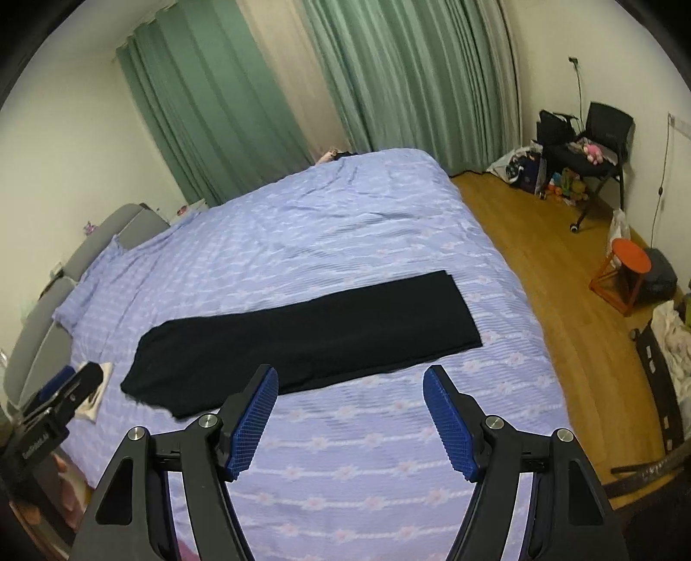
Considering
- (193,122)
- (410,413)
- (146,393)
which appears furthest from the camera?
(193,122)

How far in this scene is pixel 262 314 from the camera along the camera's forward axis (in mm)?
596

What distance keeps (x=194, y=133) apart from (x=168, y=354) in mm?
2110

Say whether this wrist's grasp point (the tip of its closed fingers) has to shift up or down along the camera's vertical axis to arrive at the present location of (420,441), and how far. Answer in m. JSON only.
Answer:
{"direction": "down", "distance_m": 0.171}

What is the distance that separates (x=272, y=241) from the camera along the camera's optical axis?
2.729 ft

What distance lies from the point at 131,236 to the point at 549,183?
3029 mm

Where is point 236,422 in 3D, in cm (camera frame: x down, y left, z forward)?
(3.5, 3.1, 6.3)

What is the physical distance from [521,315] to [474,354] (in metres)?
0.145

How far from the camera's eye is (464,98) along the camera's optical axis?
1.484 m

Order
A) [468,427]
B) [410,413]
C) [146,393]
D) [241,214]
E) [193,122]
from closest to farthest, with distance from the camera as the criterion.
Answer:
[468,427] < [410,413] < [146,393] < [241,214] < [193,122]

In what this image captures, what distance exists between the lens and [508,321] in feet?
1.424

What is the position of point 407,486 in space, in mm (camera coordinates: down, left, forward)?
(256, -78, 290)

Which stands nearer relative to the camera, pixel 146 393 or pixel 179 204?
pixel 146 393

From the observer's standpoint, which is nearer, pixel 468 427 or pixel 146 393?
pixel 468 427

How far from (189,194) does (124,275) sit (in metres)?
1.520

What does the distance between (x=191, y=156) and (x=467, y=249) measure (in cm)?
239.9

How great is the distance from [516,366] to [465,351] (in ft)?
0.314

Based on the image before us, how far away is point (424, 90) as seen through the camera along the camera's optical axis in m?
1.497

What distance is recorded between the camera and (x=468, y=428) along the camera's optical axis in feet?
0.226

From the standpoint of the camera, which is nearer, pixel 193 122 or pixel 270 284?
pixel 270 284

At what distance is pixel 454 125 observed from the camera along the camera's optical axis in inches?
65.64

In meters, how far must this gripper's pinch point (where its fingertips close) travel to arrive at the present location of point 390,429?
0.285

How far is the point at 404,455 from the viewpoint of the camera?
32.3cm

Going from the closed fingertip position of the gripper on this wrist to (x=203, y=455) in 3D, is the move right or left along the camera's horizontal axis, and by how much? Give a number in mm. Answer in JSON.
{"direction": "left", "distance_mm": 36}

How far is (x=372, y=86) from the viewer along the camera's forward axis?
1.497 meters

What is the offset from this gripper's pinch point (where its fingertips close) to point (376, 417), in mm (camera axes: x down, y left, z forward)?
(146, -40, 248)

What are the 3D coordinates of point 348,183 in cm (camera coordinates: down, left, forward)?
(-47.3, 0.6, 103.7)
